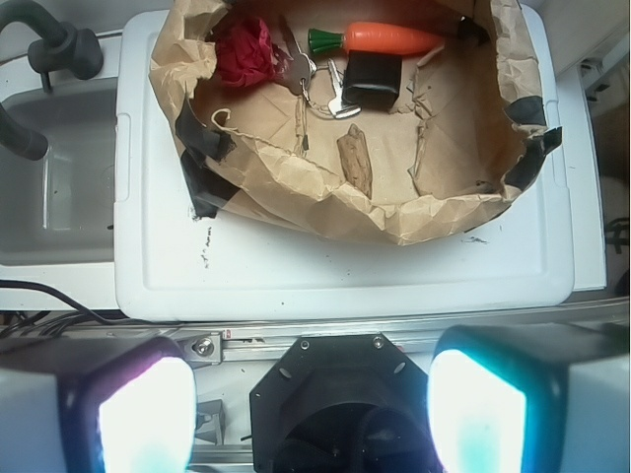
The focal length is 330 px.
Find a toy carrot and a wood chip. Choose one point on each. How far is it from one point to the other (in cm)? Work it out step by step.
Toy carrot: at (379, 39), depth ≈ 27.8 cm
Wood chip: at (355, 163), depth ≈ 28.5 cm
Gap in the image plane ≈ 11.1 cm
Depth gap = 28.5 - 27.8 = 0.7 cm
Straight-line distance = √(gap in the image plane² + depth gap²) = √(11.1² + 0.7²) = 11.1 cm
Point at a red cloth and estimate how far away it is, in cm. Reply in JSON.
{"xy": [245, 51], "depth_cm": 25.3}
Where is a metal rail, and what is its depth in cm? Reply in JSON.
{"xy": [286, 331], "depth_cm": 28.5}
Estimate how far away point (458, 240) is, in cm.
28.3
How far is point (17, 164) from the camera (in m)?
0.316
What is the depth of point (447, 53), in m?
0.289
